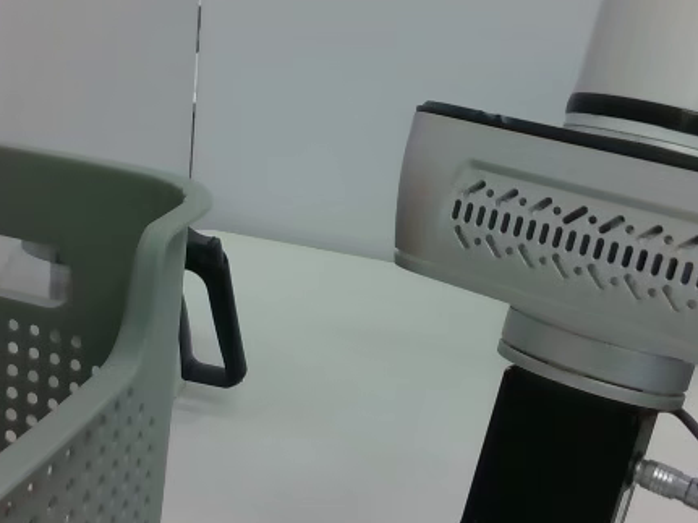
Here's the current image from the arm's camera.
In this photo, of the point at [136, 36] and the point at [114, 264], the more distant one is the point at [136, 36].
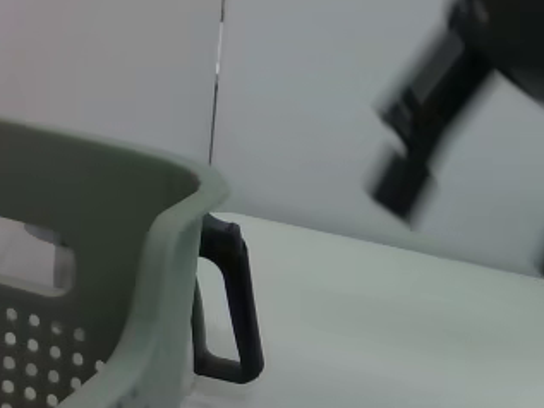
In this photo, of the point at [19, 14] and the point at [390, 230], the more distant one is the point at [390, 230].
